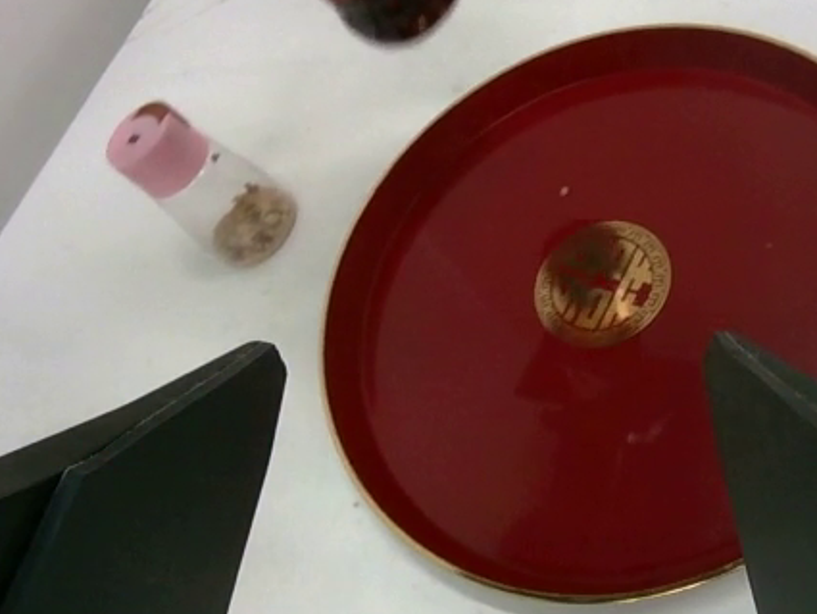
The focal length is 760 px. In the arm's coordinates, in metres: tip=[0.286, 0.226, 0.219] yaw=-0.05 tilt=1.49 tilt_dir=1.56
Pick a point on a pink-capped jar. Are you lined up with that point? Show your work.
Pink-capped jar: at (216, 193)
Where the gripper would land if lowered vertically: (697, 560)
Gap right in the picture: about -0.250 m
Gap up in the picture: about 0.225 m
Picture right, in the arm's axes = (cos(yaw), sin(yaw)) = (cos(-0.05), sin(-0.05)) = (0.999, -0.050)
Picture up, in the arm's axes = (-sin(yaw), cos(yaw)) = (0.050, 0.999)
Move = gap right * picture right + gap up * picture up = -0.250 * (0.999, -0.050) + 0.225 * (0.050, 0.999) = (-0.238, 0.237) m
Goal = tip + move = (0.286, 0.226) + (-0.238, 0.237) = (0.048, 0.463) m
Distance to move = sqrt((-0.238)^2 + 0.237^2) = 0.336 m
Lined up (within 0.02 m)? 0.336 >= 0.02, so no
